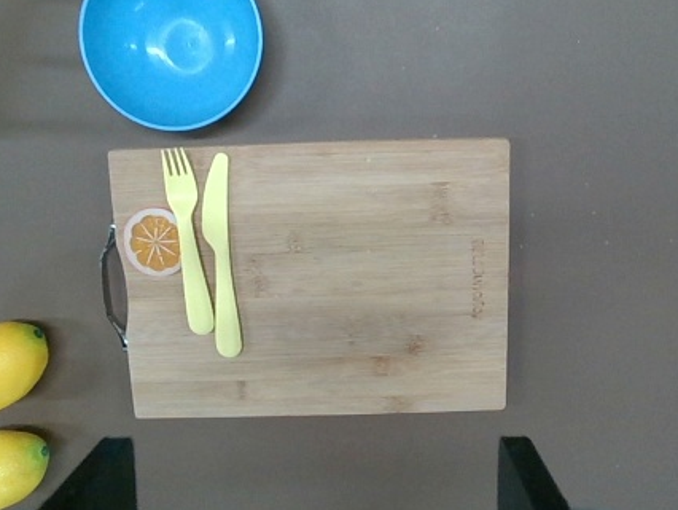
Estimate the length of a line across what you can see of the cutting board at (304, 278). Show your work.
Real size ≈ 32.2 cm
Edge pixels: (126, 281), (507, 275)
Apparent size = √((507 − 126)² + (281 − 275)²) = 381 px
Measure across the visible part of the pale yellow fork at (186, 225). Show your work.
Real size ≈ 15.6 cm
Edge pixels: (174, 149), (205, 333)
Apparent size = √((205 − 174)² + (333 − 149)²) = 187 px
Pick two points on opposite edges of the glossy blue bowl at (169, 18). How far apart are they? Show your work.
Real size ≈ 13.3 cm
Edge pixels: (80, 35), (261, 35)
Apparent size = 261 − 80 = 181 px
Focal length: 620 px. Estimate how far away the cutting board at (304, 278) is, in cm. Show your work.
Depth = focal length × real size ÷ apparent size = 620 × 32.2 ÷ 381 = 52.4 cm
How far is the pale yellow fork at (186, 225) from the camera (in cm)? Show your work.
Depth = focal length × real size ÷ apparent size = 620 × 15.6 ÷ 187 = 51.7 cm
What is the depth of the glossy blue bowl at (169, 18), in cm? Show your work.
Depth = focal length × real size ÷ apparent size = 620 × 13.3 ÷ 181 = 45.6 cm
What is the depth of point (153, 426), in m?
0.560
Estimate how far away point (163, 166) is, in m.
0.505
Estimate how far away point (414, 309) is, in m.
0.527
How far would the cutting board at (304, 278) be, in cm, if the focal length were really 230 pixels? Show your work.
Depth = focal length × real size ÷ apparent size = 230 × 32.2 ÷ 381 = 19.4 cm
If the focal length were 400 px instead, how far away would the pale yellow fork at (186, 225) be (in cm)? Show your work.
Depth = focal length × real size ÷ apparent size = 400 × 15.6 ÷ 187 = 33.4 cm
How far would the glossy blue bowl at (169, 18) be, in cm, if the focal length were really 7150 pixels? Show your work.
Depth = focal length × real size ÷ apparent size = 7150 × 13.3 ÷ 181 = 525.4 cm
